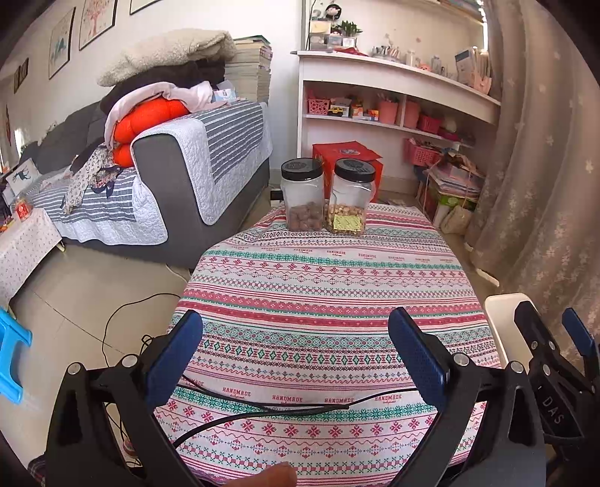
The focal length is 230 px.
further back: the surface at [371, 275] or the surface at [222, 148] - the surface at [222, 148]
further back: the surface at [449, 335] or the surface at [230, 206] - the surface at [230, 206]
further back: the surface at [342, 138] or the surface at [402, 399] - the surface at [342, 138]
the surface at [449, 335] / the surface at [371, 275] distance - 20.8 centimeters
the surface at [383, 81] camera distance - 67.3 centimeters
